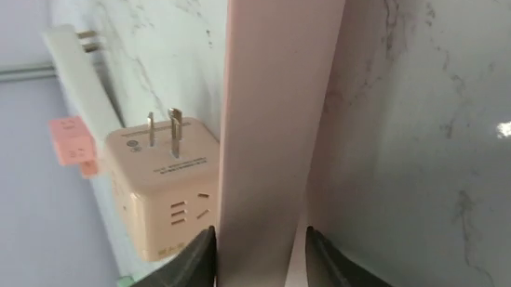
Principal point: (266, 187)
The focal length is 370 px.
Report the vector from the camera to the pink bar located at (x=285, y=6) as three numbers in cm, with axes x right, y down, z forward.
0.4, -4.3, 8.6
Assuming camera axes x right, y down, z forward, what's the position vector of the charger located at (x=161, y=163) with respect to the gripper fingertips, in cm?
-5.1, -3.3, 3.4
